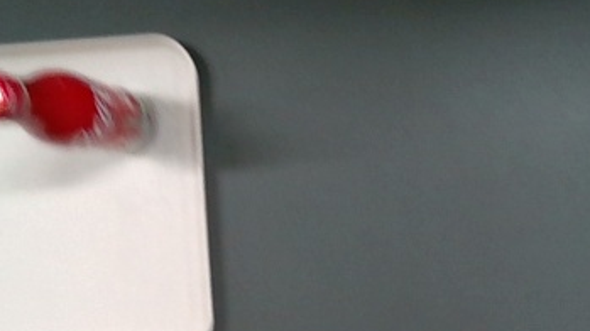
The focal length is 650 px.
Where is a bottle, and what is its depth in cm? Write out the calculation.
Location: (68, 108)
Opposite edges: (47, 141), (68, 73)
Size in pixels = sqrt((68 - 47)^2 + (141 - 73)^2) = 71 px
Physical size: about 4.6 cm
Depth = focal length * physical size / size in pixels = 650 * 4.6 / 71 = 42.1 cm
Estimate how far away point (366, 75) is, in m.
0.53
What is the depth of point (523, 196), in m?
0.53
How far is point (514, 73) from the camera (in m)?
0.53
